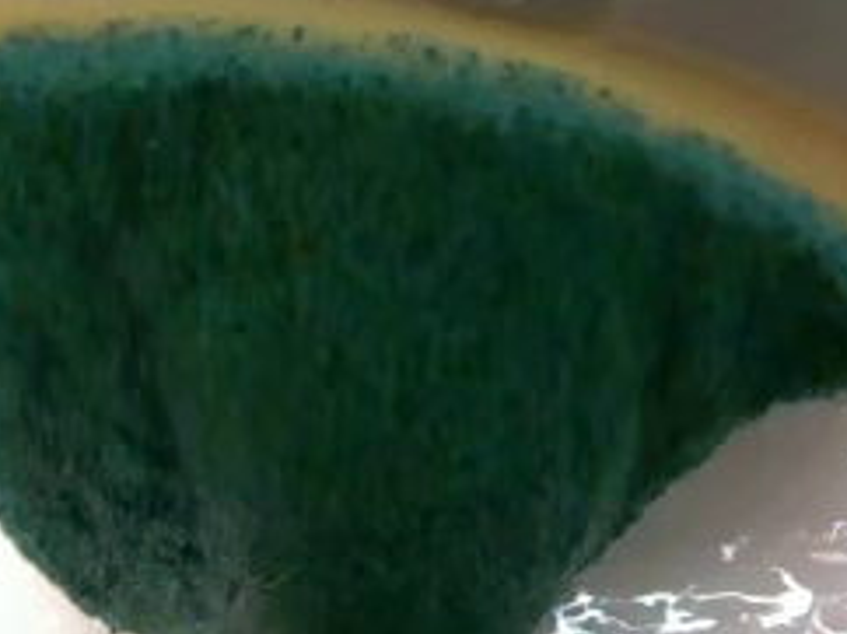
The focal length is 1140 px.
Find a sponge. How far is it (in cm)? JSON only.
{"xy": [365, 327], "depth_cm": 7.1}
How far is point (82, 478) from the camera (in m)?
0.084
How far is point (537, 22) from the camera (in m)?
0.079
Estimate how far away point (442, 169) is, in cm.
7.0
